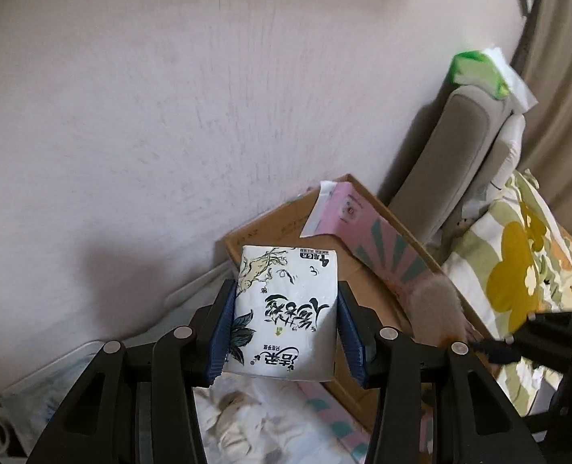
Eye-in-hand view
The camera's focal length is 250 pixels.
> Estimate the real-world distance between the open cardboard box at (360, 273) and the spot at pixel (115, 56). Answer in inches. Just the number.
13.7
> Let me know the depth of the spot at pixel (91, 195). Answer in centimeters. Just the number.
11.6
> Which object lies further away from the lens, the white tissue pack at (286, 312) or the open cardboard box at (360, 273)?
open cardboard box
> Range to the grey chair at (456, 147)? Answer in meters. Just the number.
0.325
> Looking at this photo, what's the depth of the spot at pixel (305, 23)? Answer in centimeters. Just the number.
12.4
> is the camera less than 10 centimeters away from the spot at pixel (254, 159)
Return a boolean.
false
